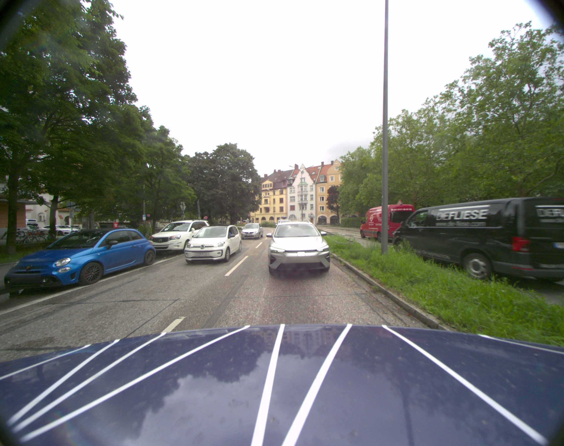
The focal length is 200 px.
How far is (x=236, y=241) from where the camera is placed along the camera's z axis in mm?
9390

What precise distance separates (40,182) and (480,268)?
1791 centimetres

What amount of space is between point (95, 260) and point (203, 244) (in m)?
3.02

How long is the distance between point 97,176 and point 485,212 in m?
14.2

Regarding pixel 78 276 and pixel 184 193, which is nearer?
pixel 78 276

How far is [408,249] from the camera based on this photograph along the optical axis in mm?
6091

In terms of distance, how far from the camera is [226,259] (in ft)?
25.5

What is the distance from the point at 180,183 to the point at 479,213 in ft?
70.9

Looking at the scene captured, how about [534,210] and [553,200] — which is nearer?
[534,210]

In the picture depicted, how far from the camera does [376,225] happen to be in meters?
14.4

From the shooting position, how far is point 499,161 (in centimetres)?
1528

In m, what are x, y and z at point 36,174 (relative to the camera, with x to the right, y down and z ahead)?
(-13.36, -2.73, 10.74)

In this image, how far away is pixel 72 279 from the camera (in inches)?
190

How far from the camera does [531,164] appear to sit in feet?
40.6

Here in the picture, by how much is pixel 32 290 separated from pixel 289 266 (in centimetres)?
588

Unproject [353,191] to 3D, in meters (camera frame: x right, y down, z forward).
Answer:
(12.55, -5.94, 35.38)

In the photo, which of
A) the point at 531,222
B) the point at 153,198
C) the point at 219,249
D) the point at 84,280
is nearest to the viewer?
the point at 531,222

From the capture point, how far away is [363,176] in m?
33.7

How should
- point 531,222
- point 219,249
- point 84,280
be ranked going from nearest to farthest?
point 531,222 < point 84,280 < point 219,249

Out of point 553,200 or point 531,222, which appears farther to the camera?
point 553,200

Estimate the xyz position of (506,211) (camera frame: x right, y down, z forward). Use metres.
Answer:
(4.76, -0.29, 4.21)

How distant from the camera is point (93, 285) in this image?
209 inches

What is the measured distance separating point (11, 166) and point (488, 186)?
27.0 metres
